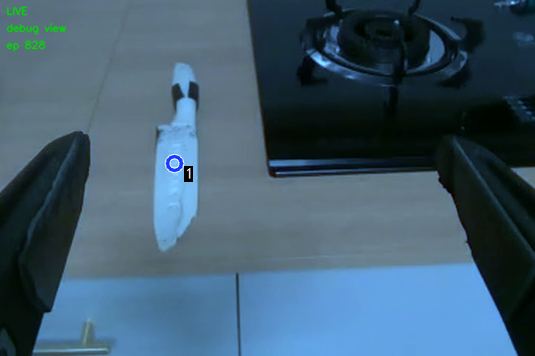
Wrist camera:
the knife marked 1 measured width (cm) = 3.7
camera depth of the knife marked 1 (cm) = 39.4
